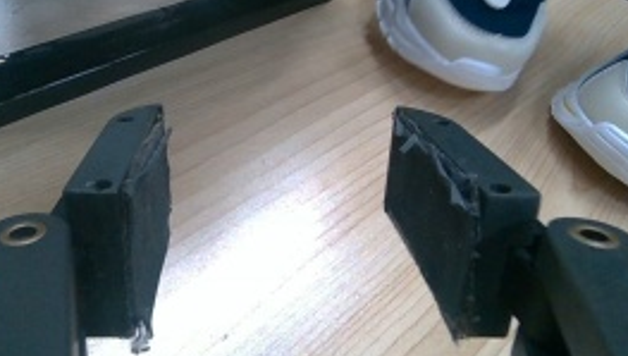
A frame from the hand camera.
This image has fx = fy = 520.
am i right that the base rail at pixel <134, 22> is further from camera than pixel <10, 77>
Yes
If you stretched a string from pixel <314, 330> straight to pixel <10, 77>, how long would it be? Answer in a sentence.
The distance of pixel <314, 330> from pixel <10, 77> is about 16.2 cm.
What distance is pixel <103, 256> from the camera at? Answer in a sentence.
From the lens, pixel <103, 256> is about 7.7 cm away.
